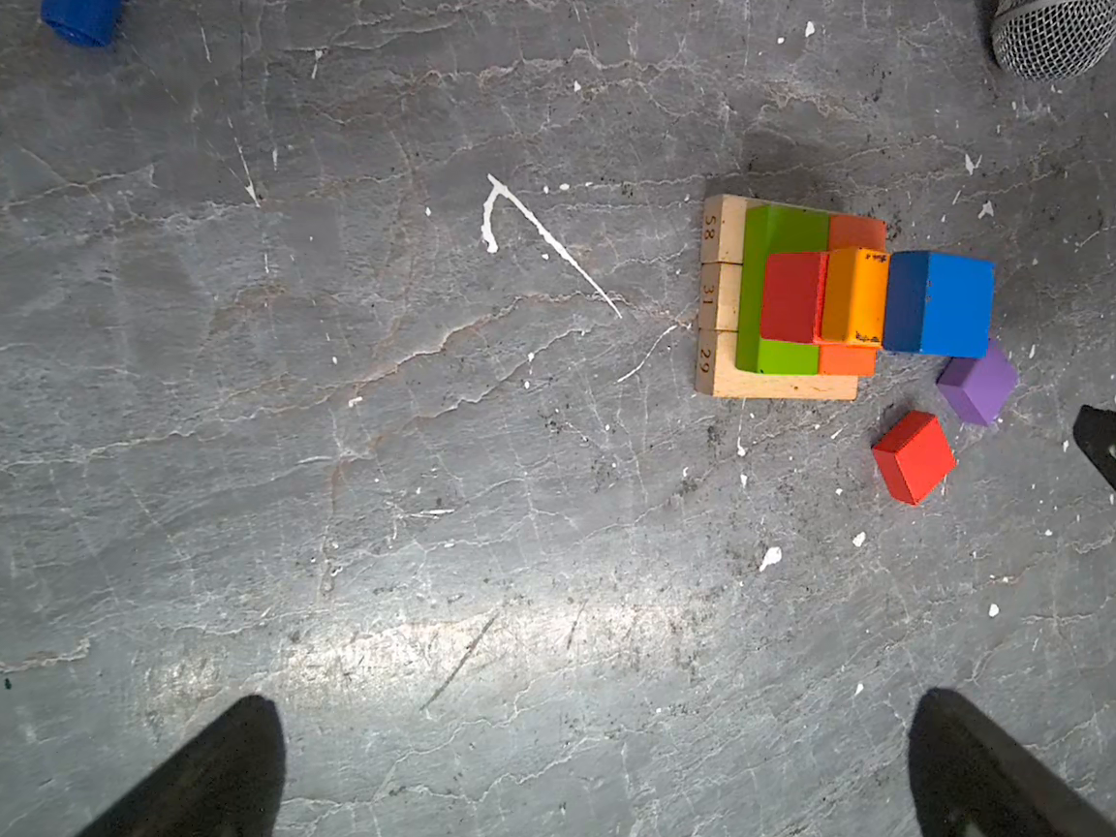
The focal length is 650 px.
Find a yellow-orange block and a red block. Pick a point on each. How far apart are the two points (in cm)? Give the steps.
Yellow-orange block: pixel (855, 267), depth: about 20.7 cm
Red block: pixel (914, 453), depth: about 30.5 cm
Offset across the image: about 9.4 cm
Depth offset = 30.5 - 20.7 = 9.8 cm
Total distance = sqrt(offset across the image^2 + depth offset^2) = sqrt(9.4^2 + 9.8^2) = 13.6 cm
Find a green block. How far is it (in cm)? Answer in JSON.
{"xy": [785, 232], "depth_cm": 24.8}
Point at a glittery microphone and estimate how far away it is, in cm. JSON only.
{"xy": [1062, 1], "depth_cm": 28.0}
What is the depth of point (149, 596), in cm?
20.1
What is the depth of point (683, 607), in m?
0.28
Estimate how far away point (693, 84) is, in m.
0.26
